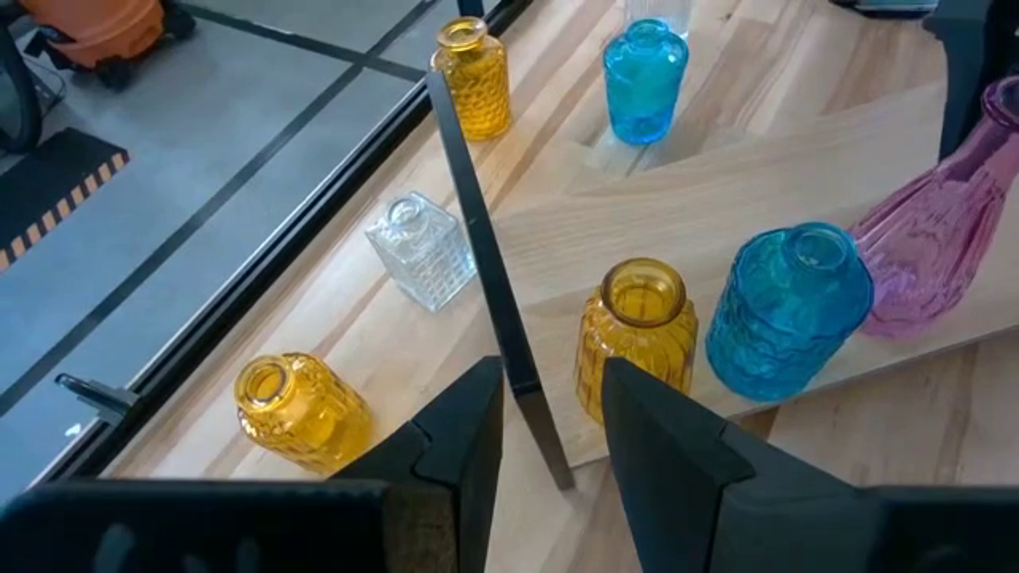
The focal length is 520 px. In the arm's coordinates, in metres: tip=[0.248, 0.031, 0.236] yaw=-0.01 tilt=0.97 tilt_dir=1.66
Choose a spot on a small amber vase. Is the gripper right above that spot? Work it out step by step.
Small amber vase: pixel (639, 323)
Going straight down, the gripper lands at: (590, 555)
Gap right in the picture ≈ 0.030 m
Gap up in the picture ≈ 0.065 m
Picture right, in the arm's axes = (cos(yaw), sin(yaw)) = (cos(-0.01), sin(-0.01)) = (1.000, -0.010)
Picture up, in the arm's axes = (-sin(yaw), cos(yaw)) = (0.010, 1.000)
Move = gap right × picture right + gap up × picture up = 0.030 × (1.000, -0.010) + 0.065 × (0.010, 1.000) = (0.031, 0.065) m
Target = tip + move = (0.248, 0.031) + (0.031, 0.065) = (0.279, 0.096) m
Length of the move = √(0.031² + 0.065²) = 0.072 m
Lined up (within 0.02 m)? 0.072 ≥ 0.02, so no
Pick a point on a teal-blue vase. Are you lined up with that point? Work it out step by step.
Teal-blue vase: pixel (798, 295)
Going straight down, the gripper lands at: (590, 555)
Gap right in the picture ≈ 0.103 m
Gap up in the picture ≈ 0.083 m
Picture right, in the arm's axes = (cos(yaw), sin(yaw)) = (cos(-0.01), sin(-0.01)) = (1.000, -0.010)
Picture up, in the arm's axes = (-sin(yaw), cos(yaw)) = (0.010, 1.000)
Move = gap right × picture right + gap up × picture up = 0.103 × (1.000, -0.010) + 0.083 × (0.010, 1.000) = (0.104, 0.082) m
Target = tip + move = (0.248, 0.031) + (0.104, 0.082) = (0.352, 0.113) m
Length of the move = √(0.104² + 0.082²) = 0.132 m
Lined up (within 0.02 m)? 0.132 ≥ 0.02, so no
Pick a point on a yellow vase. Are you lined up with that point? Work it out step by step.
Yellow vase: pixel (468, 58)
Going straight down, the gripper lands at: (590, 555)
Gap right in the picture ≈ -0.071 m
Gap up in the picture ≈ 0.376 m
Picture right, in the arm's axes = (cos(yaw), sin(yaw)) = (cos(-0.01), sin(-0.01)) = (1.000, -0.010)
Picture up, in the arm's axes = (-sin(yaw), cos(yaw)) = (0.010, 1.000)
Move = gap right × picture right + gap up × picture up = -0.071 × (1.000, -0.010) + 0.376 × (0.010, 1.000) = (-0.067, 0.377) m
Target = tip + move = (0.248, 0.031) + (-0.067, 0.377) = (0.181, 0.408) m
Length of the move = √((-0.067)² + 0.377²) = 0.383 m
Lined up (within 0.02 m)? 0.383 ≥ 0.02, so no
